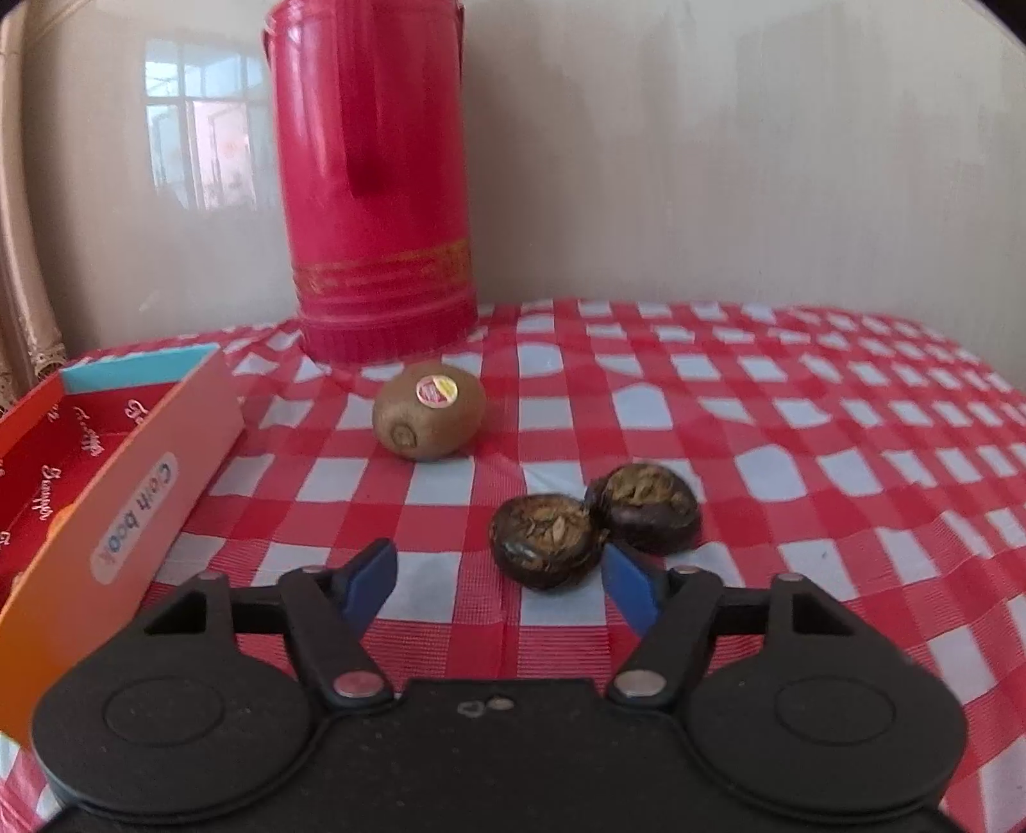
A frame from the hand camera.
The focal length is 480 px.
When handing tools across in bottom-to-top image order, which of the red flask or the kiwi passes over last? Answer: The red flask
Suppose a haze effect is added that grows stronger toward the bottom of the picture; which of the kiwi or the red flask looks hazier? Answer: The kiwi
